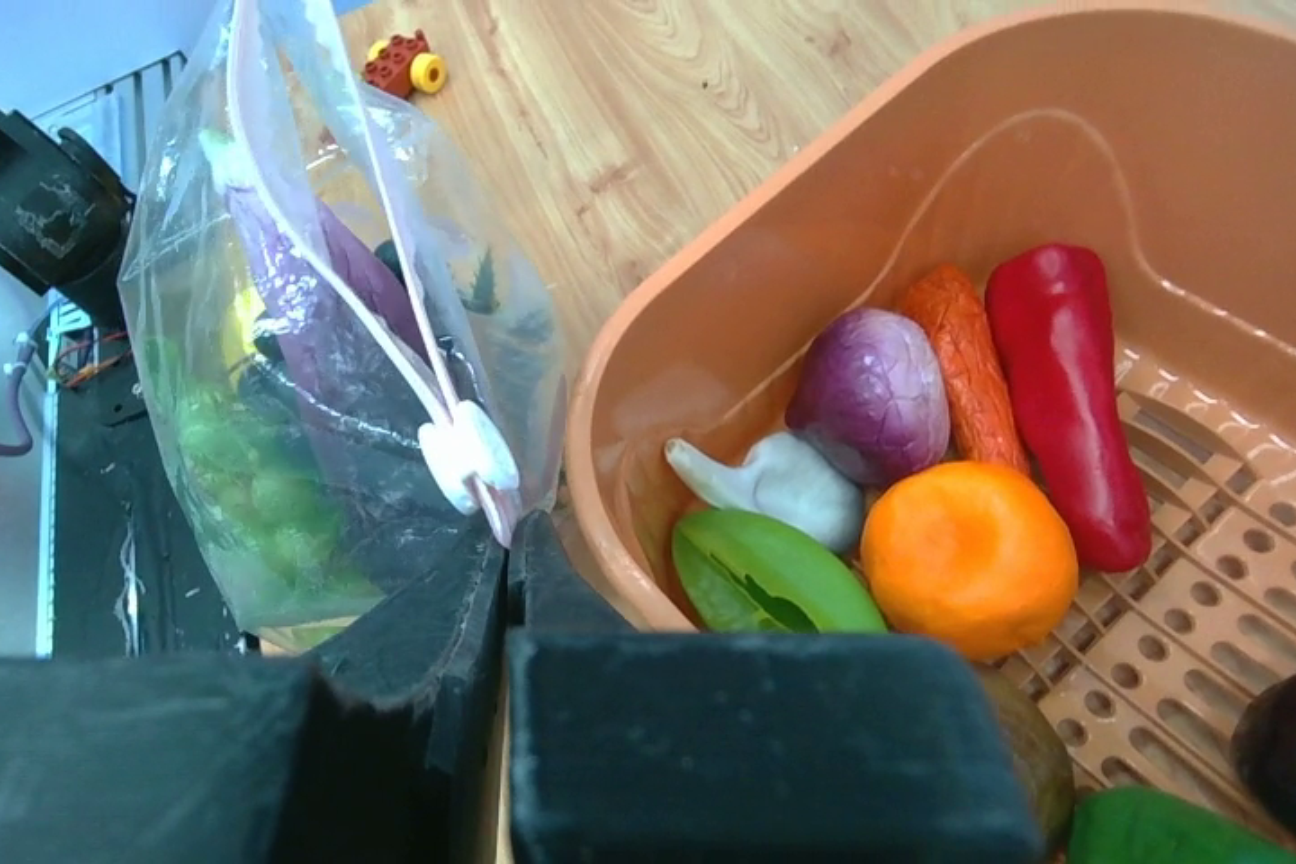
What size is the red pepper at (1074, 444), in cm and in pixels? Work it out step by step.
Physical size ≈ 13.6 cm
Edge pixels: (1037, 247), (1098, 568)
Size in the image = sqrt((1098 - 1037)^2 + (568 - 247)^2) = 327 px
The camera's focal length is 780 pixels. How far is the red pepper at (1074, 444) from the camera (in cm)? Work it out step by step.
Depth = focal length * physical size / size in the image = 780 * 13.6 / 327 = 32.4 cm
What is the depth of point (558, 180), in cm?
52.3
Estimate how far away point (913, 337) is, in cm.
30.2
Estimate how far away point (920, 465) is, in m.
0.302
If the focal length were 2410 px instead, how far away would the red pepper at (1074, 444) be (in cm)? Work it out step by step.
Depth = focal length * physical size / size in the image = 2410 * 13.6 / 327 = 100.2 cm
